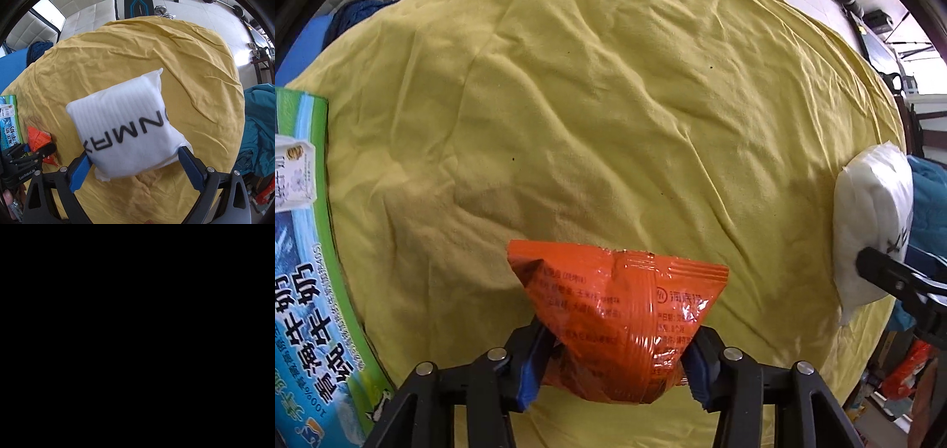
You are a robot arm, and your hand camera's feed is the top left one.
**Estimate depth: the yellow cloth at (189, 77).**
11 centimetres

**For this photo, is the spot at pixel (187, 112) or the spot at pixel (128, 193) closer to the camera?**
The spot at pixel (187, 112)

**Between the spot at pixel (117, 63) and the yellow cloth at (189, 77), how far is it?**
9 centimetres

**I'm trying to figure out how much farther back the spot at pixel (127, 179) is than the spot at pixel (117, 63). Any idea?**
2 centimetres

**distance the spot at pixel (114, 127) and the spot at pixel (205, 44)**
16 centimetres

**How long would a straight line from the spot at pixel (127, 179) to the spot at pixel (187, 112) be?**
13 centimetres

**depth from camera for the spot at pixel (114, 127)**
9 centimetres

